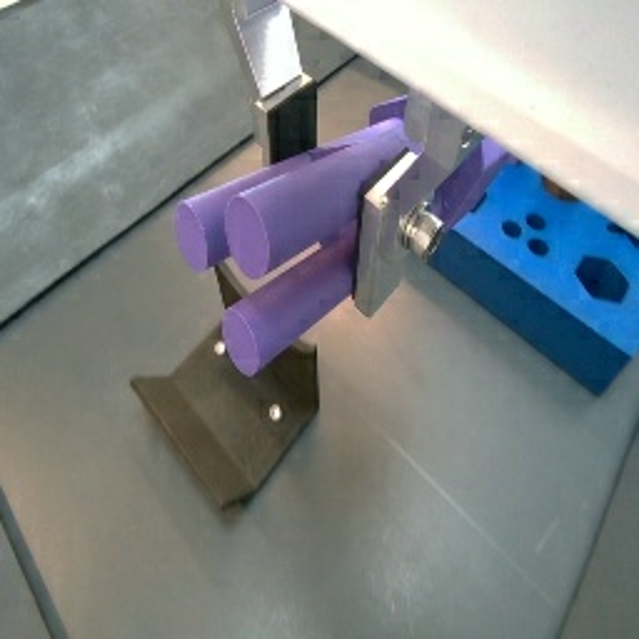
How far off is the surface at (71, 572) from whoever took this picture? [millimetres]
293 millimetres from the camera.

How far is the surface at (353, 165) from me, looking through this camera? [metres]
Approximately 0.111 metres.

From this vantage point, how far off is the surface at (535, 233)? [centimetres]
The depth is 36.9 centimetres.

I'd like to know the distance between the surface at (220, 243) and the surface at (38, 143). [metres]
approx 0.434 metres

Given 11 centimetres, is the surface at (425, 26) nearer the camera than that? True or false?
True

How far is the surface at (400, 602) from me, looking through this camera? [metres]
Looks like 0.276 metres.

